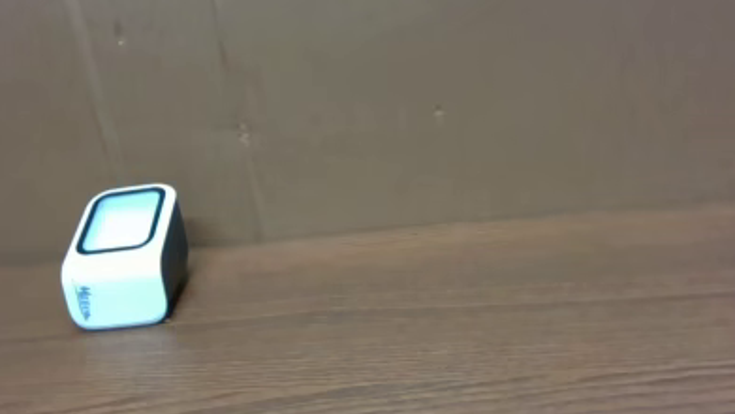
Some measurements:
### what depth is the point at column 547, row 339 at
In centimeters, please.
42.9 cm.

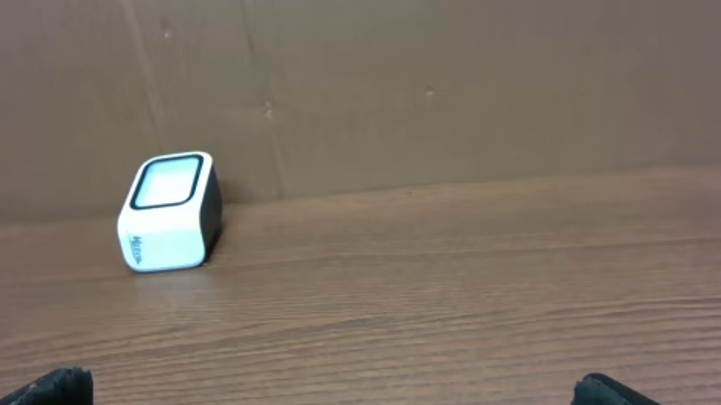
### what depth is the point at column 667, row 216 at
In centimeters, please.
49.5 cm.

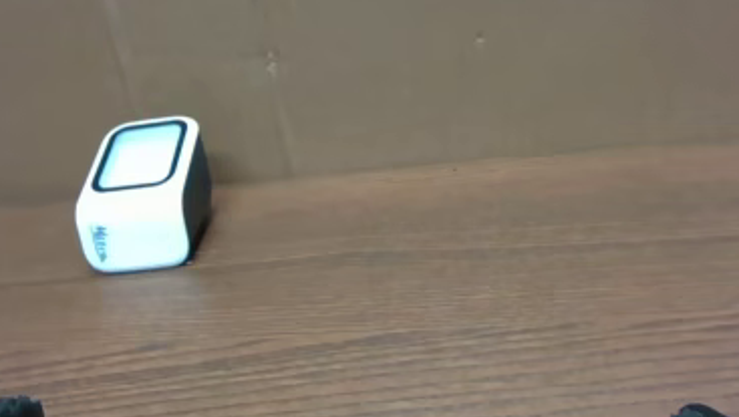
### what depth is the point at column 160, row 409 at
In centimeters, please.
37.8 cm.

